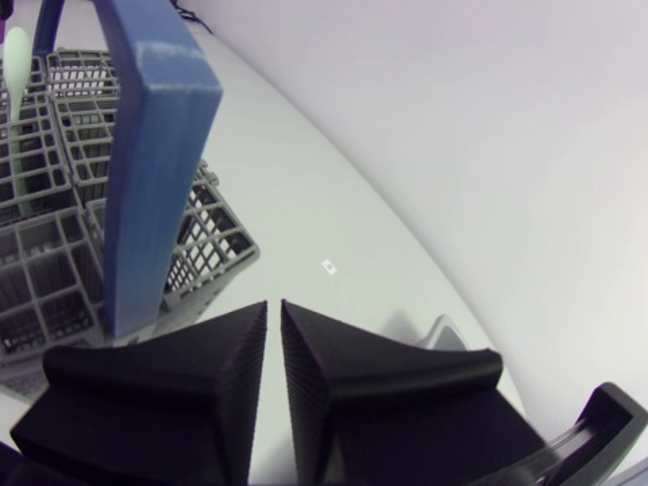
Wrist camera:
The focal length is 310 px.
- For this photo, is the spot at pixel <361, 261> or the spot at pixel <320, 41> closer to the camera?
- The spot at pixel <361, 261>.
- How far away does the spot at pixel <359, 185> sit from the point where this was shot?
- 55.7 cm.
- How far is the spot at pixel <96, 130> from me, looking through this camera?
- 12.4 cm.
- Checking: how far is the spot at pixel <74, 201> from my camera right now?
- 9.6 cm.
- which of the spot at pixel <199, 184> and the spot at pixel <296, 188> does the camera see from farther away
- The spot at pixel <296, 188>.
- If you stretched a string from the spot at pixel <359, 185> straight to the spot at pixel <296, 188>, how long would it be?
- 16.9 cm.
